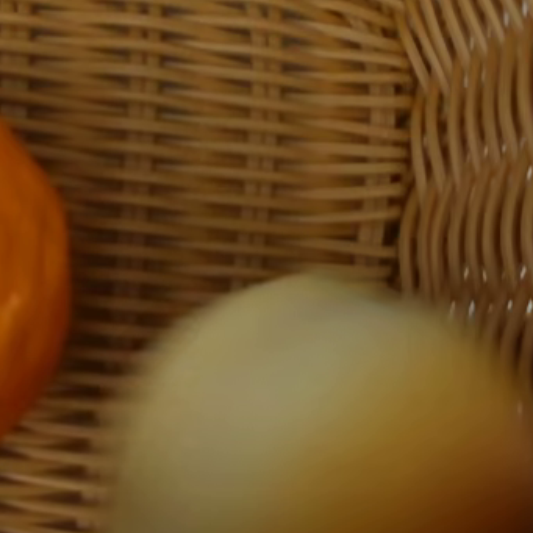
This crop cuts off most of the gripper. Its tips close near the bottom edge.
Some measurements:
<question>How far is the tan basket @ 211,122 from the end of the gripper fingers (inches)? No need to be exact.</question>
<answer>4</answer>
